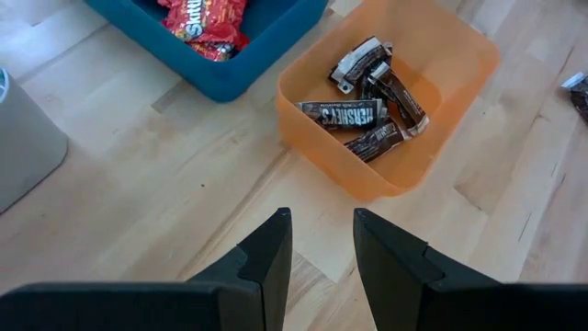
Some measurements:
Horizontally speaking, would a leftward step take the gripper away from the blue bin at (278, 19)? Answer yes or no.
No.
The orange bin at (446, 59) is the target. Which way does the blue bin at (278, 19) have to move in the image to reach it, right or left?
Right.
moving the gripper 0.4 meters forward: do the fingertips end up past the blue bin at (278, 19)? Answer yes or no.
Yes.
